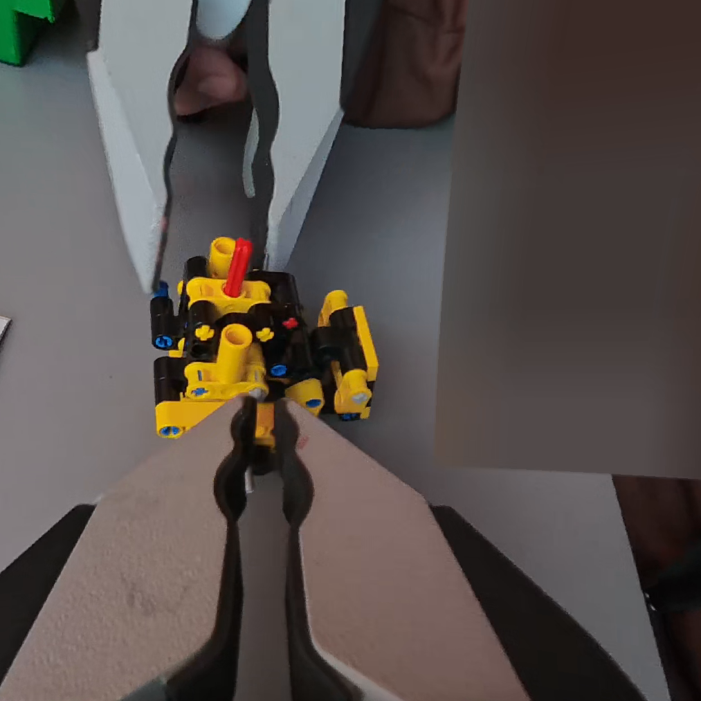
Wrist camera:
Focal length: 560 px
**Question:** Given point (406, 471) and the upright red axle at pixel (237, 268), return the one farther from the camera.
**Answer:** point (406, 471)

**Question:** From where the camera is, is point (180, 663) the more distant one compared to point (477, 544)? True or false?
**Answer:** false

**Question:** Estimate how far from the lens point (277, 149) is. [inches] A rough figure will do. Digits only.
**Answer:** 7

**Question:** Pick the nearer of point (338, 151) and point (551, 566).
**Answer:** point (551, 566)

